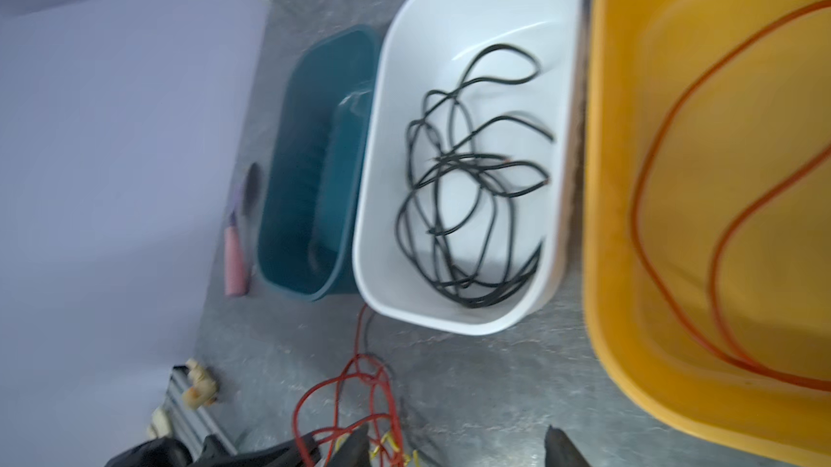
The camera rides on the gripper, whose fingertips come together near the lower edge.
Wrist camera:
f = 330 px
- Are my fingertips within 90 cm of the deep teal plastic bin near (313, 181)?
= yes
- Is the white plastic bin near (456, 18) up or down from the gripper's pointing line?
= up
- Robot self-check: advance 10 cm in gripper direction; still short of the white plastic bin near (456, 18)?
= yes
